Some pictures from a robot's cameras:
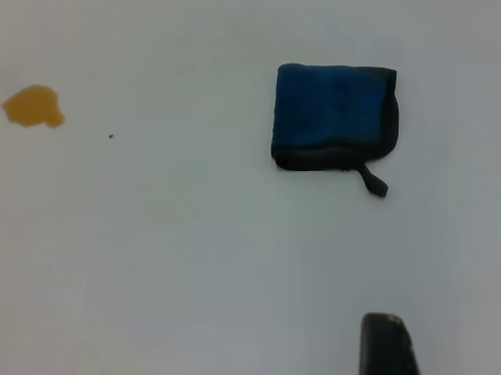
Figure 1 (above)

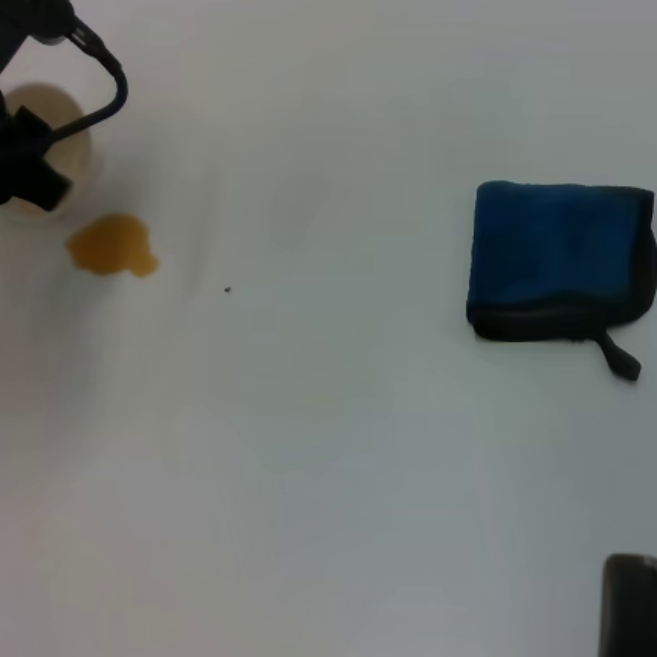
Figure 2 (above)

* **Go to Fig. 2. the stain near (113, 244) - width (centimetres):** 5.5
